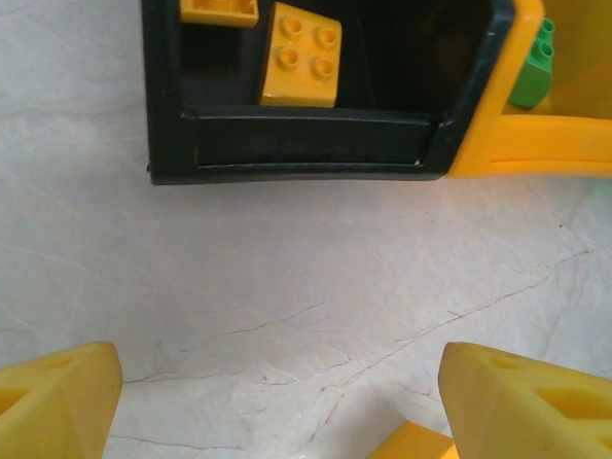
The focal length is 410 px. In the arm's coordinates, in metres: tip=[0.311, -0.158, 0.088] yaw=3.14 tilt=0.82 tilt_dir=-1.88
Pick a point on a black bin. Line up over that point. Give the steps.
Black bin: pixel (303, 143)
Going straight down, the gripper lands at: (224, 357)
Gap right in the image ≈ 0.019 m
Gap up in the image ≈ 0.074 m
Image right, in the arm's axes = (cos(yaw), sin(yaw)) = (cos(3.14), sin(3.14)) = (-1.000, 0.002)
Image up, in the arm's axes = (-sin(yaw), cos(yaw)) = (-0.002, -1.000)
Move = gap right · image right + gap up · image up = 0.019 · (-1.000, 0.002) + 0.074 · (-0.002, -1.000) = (-0.019, -0.074) m
New position = tip + move = (0.311, -0.158) + (-0.019, -0.074) = (0.292, -0.232) m
Distance to move = √((-0.019)² + (-0.074)²) = 0.076 m
Lined up already (within 0.02 m)? 0.076 ≥ 0.02, so no
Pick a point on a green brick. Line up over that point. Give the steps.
Green brick: pixel (535, 63)
Going straight down, the gripper lands at: (224, 357)
Gap right in the image ≈ 0.146 m
Gap up in the image ≈ 0.138 m
Image right, in the arm's axes = (cos(yaw), sin(yaw)) = (cos(3.14), sin(3.14)) = (-1.000, 0.002)
Image up, in the arm's axes = (-sin(yaw), cos(yaw)) = (-0.002, -1.000)
Move = gap right · image right + gap up · image up = 0.146 · (-1.000, 0.002) + 0.138 · (-0.002, -1.000) = (-0.146, -0.138) m
New position = tip + move = (0.311, -0.158) + (-0.146, -0.138) = (0.165, -0.296) m
Distance to move = √((-0.146)² + (-0.138)²) = 0.201 m
Lined up already (within 0.02 m)? 0.201 ≥ 0.02, so no
